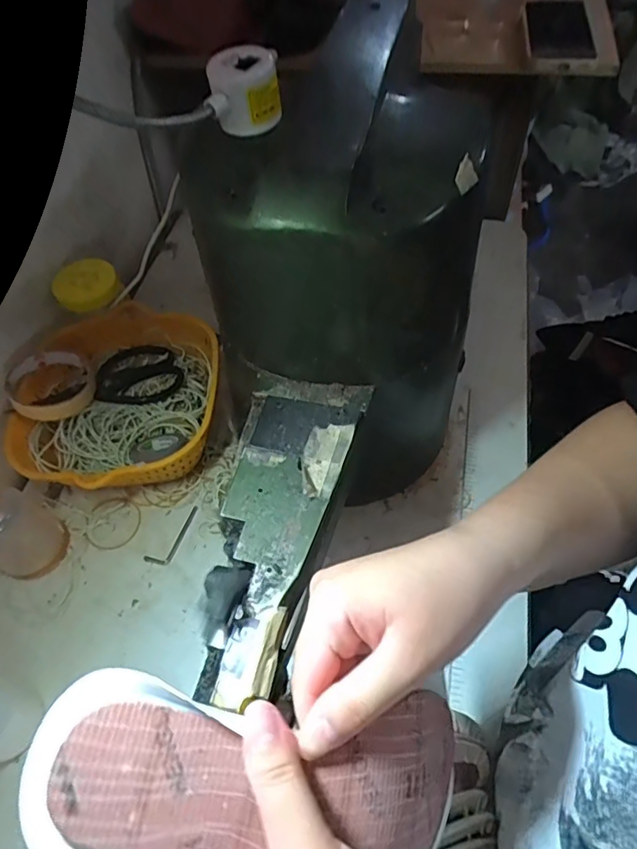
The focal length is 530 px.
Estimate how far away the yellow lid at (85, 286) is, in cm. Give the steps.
Edges: (50, 285), (120, 285)
Actual size ≈ 7.7 cm
Size in the image = 120 − 50 = 70 px
Distance = focal length × actual size / size in the image = 530 × 7.7 / 70 = 58.3 cm
